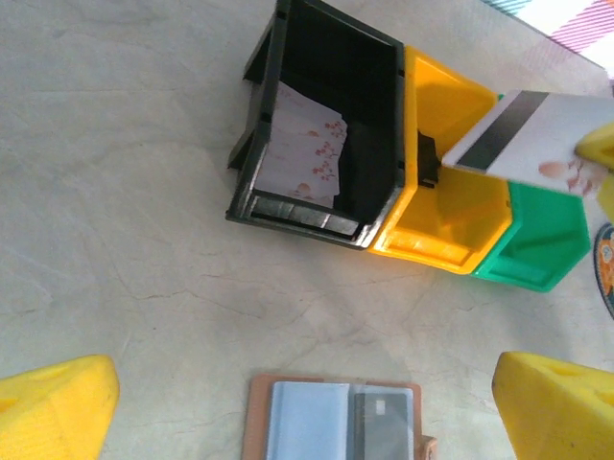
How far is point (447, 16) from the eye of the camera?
51.7 centimetres

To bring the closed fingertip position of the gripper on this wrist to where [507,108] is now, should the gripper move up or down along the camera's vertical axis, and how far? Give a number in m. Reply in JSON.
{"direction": "up", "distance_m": 0.094}

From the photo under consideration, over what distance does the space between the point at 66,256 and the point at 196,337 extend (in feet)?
0.332

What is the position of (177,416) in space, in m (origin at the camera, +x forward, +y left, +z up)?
(0.249, 0.082, -0.123)

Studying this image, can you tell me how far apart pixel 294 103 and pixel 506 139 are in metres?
0.226

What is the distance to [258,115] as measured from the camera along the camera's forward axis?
0.245 metres

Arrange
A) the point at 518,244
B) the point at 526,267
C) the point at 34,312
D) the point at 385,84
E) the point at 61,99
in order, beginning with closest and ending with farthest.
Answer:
the point at 34,312 < the point at 61,99 < the point at 385,84 < the point at 526,267 < the point at 518,244

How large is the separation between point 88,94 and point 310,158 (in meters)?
0.181

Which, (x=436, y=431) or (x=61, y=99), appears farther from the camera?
(x=436, y=431)

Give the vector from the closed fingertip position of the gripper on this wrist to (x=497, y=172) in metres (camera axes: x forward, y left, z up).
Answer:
(0.049, -0.073, 0.058)

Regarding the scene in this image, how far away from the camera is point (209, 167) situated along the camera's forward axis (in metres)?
0.304

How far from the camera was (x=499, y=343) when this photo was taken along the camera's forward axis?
1.307ft

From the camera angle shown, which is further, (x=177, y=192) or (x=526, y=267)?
(x=526, y=267)

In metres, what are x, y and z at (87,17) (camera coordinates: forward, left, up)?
(0.291, 0.167, 0.167)

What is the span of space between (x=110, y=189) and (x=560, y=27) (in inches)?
29.21

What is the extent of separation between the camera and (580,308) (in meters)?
0.481

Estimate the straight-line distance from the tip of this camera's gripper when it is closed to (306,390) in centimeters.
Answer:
20.5

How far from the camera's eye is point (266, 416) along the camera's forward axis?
10.50 inches

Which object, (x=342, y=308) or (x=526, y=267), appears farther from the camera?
(x=526, y=267)

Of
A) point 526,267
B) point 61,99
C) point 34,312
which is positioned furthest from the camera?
point 526,267

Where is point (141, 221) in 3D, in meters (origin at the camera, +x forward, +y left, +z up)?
(0.270, 0.115, 0.007)

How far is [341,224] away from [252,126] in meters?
0.101

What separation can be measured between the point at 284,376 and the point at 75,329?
146 millimetres

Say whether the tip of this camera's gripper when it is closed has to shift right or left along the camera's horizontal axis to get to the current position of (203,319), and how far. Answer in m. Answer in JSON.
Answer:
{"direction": "left", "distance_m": 0.071}

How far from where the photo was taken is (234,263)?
0.293 m

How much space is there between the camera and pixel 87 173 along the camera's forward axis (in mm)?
262

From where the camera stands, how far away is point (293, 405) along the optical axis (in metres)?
0.272
